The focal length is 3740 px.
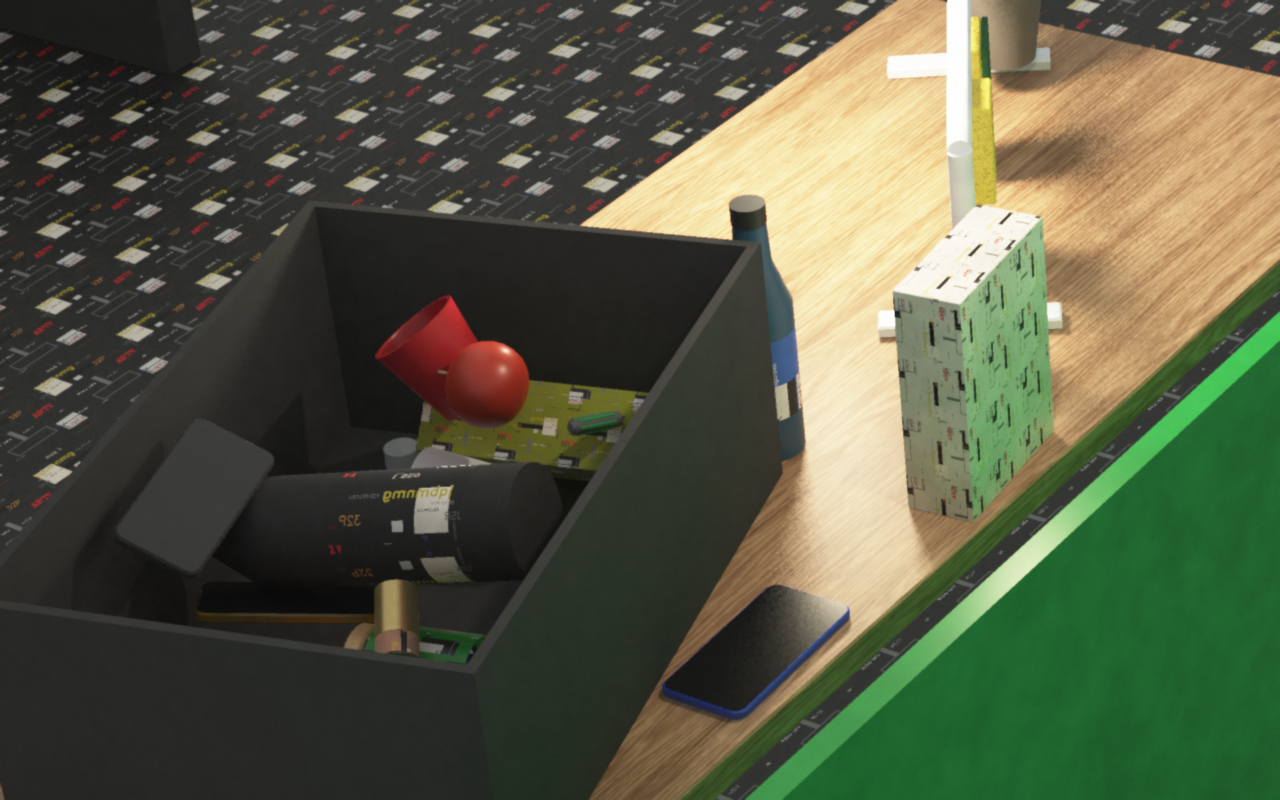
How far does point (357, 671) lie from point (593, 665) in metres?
0.24

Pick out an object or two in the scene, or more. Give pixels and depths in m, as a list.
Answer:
- cup (428, 351): 2.969 m
- cap (400, 453): 3.146 m

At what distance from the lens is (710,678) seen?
2.85 meters

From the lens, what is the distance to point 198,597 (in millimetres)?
2878

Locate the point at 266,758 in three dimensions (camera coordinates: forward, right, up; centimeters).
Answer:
(262.8, -26.3, -25.2)

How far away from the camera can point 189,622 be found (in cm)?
297.8

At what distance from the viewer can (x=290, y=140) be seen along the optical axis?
552.1 centimetres

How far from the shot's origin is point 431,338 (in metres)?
2.97

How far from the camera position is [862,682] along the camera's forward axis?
13.850ft

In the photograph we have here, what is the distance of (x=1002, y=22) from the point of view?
11.734ft

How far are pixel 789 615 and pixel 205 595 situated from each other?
1.484ft

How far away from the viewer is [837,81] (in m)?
3.70

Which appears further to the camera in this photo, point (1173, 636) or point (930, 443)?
point (930, 443)

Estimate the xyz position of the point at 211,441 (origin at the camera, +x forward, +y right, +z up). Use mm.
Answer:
(2876, -330, -32)

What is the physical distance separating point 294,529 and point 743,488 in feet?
1.28

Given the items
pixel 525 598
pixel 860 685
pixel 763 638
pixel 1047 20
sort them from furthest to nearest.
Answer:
1. pixel 1047 20
2. pixel 860 685
3. pixel 763 638
4. pixel 525 598

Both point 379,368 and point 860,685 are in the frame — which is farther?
point 860,685

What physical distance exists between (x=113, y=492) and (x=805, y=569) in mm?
553
